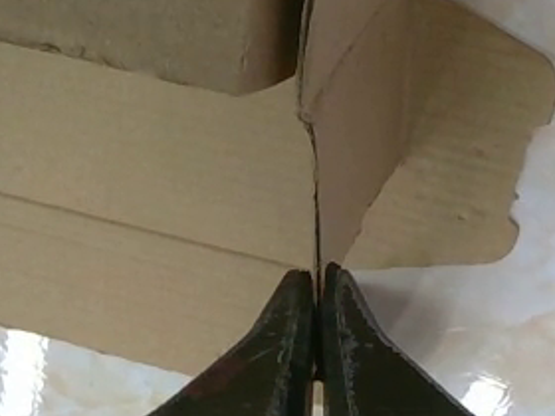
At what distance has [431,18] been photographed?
7.15 inches

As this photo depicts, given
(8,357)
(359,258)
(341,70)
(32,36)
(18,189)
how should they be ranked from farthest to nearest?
(8,357) > (18,189) > (359,258) > (341,70) > (32,36)

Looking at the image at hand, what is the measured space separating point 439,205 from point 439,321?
0.04 meters

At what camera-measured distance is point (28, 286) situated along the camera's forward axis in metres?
0.26

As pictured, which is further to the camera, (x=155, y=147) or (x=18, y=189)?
(x=18, y=189)

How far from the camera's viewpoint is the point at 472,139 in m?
0.19

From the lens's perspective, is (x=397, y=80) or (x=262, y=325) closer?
(x=262, y=325)

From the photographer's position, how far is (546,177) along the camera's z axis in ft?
0.63

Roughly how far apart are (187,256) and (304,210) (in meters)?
0.04

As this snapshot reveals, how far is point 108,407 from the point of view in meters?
0.28

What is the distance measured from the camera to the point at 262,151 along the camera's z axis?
0.695 feet

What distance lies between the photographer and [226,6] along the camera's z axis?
0.09 meters

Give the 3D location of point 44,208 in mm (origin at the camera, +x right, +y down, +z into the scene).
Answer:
(-70, 0, 243)

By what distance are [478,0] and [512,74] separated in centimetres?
2.0

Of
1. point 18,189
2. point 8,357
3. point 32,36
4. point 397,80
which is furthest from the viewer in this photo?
point 8,357

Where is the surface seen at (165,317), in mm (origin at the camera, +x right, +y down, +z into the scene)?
(-35, 34, 249)

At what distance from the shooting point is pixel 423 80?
0.621ft

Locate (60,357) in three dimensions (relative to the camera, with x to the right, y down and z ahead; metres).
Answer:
(-0.074, 0.051, 0.274)

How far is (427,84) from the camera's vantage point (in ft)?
0.62

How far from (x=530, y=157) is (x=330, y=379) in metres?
0.11

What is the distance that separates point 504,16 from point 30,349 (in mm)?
194

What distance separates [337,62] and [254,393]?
0.195 feet

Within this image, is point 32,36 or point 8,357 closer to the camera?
point 32,36
